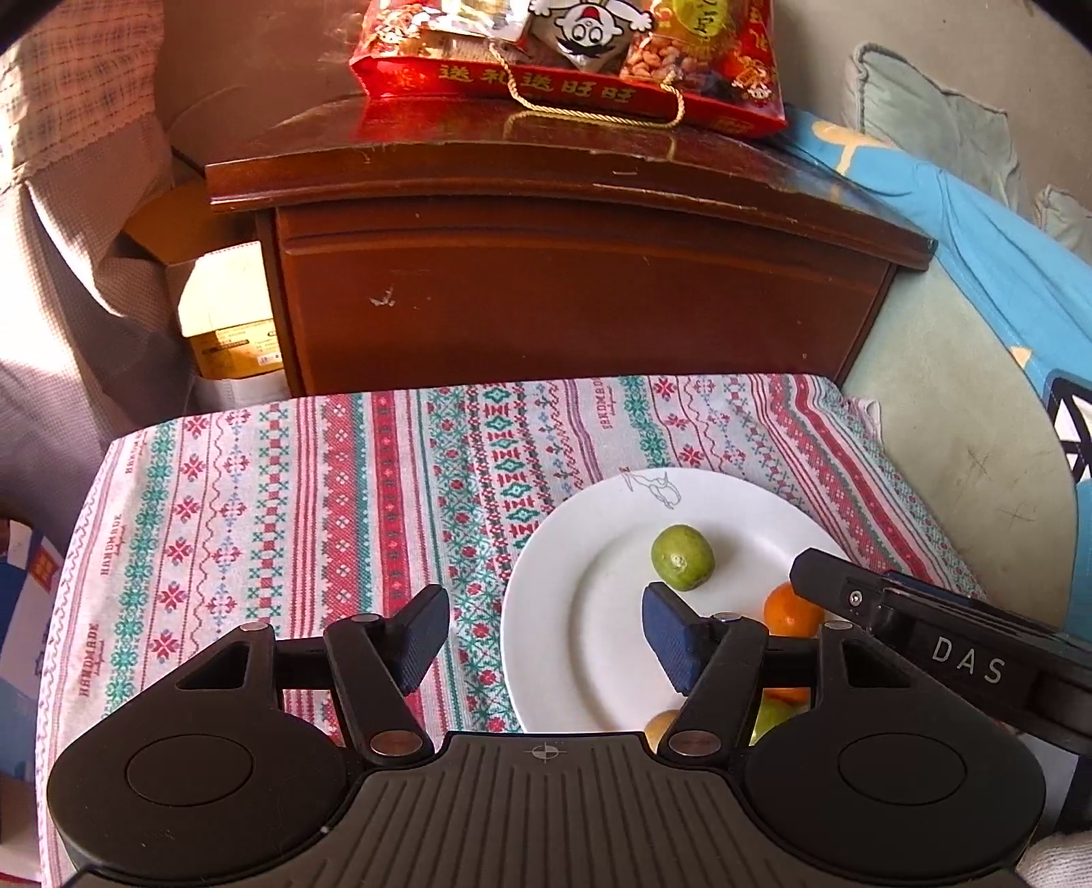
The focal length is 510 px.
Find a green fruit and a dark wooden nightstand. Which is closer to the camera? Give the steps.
Green fruit: pixel (682, 556), depth ≈ 23.2 cm
Dark wooden nightstand: pixel (566, 274), depth ≈ 28.8 cm
Compare the depths: 23.2 < 28.8
Closer to the camera: green fruit
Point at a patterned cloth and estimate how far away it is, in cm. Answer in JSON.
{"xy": [308, 519], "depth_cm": 25.2}
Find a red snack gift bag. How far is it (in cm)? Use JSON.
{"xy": [573, 54], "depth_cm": 32.7}
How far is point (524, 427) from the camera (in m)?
0.31
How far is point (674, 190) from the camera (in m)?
0.24
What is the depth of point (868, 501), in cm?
31.0
